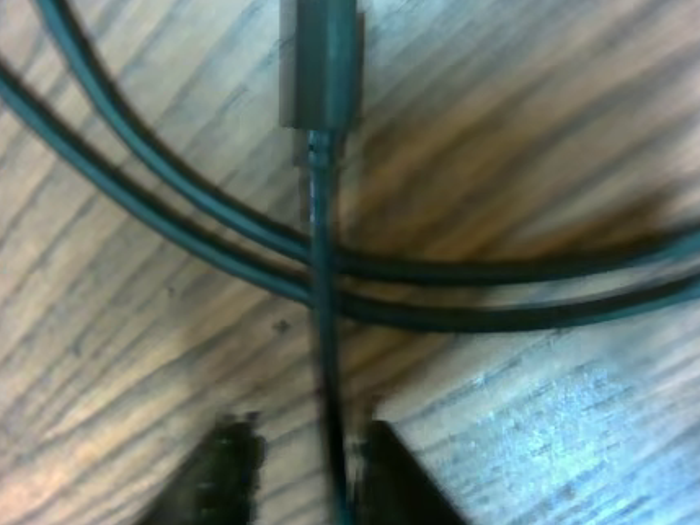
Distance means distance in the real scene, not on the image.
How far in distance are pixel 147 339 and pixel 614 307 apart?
0.296 ft

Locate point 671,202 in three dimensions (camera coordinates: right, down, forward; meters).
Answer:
(0.053, -0.010, 0.091)

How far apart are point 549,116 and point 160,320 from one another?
0.08m

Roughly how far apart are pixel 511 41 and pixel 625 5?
17 millimetres

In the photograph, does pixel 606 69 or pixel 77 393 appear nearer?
pixel 606 69

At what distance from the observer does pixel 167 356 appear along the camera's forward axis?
11.0 cm

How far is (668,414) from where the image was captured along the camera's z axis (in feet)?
0.34

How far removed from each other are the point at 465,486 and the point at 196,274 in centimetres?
7.0

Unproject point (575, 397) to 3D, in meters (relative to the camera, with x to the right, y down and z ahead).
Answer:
(0.042, 0.025, 0.103)

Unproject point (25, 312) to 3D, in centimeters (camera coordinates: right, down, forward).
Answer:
(-7.0, 1.1, 11.0)

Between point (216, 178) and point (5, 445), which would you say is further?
point (5, 445)

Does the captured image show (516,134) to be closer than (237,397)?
Yes

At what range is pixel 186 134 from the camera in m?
0.10

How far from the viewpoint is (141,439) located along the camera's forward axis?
117 millimetres

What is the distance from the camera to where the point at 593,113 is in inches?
3.48

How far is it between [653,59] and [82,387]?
0.13 meters

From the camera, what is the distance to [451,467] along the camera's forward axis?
111 millimetres

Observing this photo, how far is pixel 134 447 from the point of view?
0.385 ft

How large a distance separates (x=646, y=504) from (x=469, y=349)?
0.05 metres

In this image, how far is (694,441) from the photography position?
0.10 meters

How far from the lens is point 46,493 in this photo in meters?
0.12
